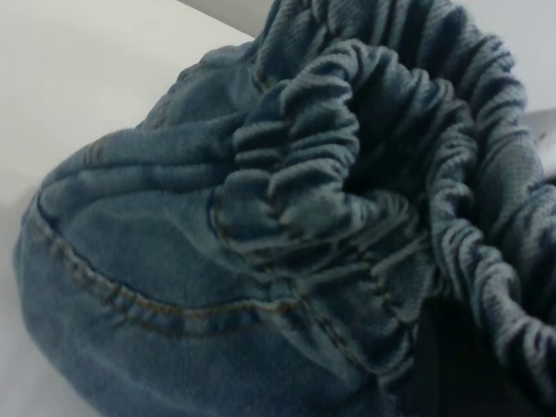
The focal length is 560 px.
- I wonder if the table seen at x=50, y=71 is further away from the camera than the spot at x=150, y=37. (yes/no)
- No.
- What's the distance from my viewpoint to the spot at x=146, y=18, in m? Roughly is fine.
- 0.41 meters.
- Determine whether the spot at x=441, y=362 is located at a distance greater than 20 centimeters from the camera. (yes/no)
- No.
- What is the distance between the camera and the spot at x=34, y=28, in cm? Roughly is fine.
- 35 centimeters.
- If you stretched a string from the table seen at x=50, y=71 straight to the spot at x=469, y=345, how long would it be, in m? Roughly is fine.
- 0.32 meters.
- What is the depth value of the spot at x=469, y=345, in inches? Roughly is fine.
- 4 inches.
